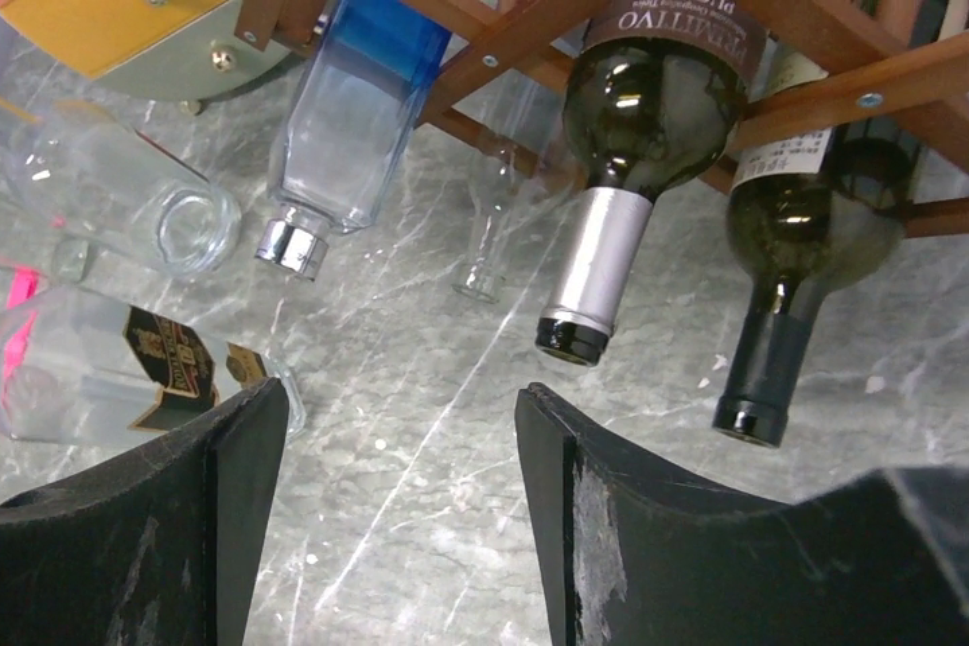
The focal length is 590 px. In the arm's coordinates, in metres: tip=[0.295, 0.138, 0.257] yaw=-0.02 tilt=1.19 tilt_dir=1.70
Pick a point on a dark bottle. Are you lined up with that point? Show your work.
Dark bottle: at (664, 67)
Where the gripper would land if lowered straight down: (553, 456)
Offset right in the picture: about 0.078 m
Offset up in the picture: about 0.133 m
Picture right, in the arm's axes = (cos(yaw), sin(yaw)) = (cos(-0.02), sin(-0.02)) = (1.000, -0.020)
Picture up, in the arm's axes = (-sin(yaw), cos(yaw)) = (0.020, 1.000)
Move = offset right * picture right + offset up * picture up = 0.078 * (1.000, -0.020) + 0.133 * (0.020, 1.000) = (0.081, 0.131) m
Goal = tip + move = (0.295, 0.138) + (0.081, 0.131) = (0.376, 0.269) m
Length of the move = sqrt(0.081^2 + 0.131^2) = 0.154 m
Lined up (within 0.02 m)? 0.154 >= 0.02, so no
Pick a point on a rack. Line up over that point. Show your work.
Rack: at (890, 80)
Where the gripper would land if lowered straight down: (553, 456)
Offset right in the picture: about 0.150 m
Offset up in the picture: about 0.114 m
Picture right, in the arm's axes = (cos(yaw), sin(yaw)) = (cos(-0.02), sin(-0.02)) = (1.000, -0.020)
Picture up, in the arm's axes = (-sin(yaw), cos(yaw)) = (0.020, 1.000)
Move = offset right * picture right + offset up * picture up = 0.150 * (1.000, -0.020) + 0.114 * (0.020, 1.000) = (0.152, 0.111) m
Goal = tip + move = (0.295, 0.138) + (0.152, 0.111) = (0.447, 0.249) m
Length of the move = sqrt(0.152^2 + 0.111^2) = 0.188 m
Lined up to begin with (within 0.02 m)? 0.188 >= 0.02, so no
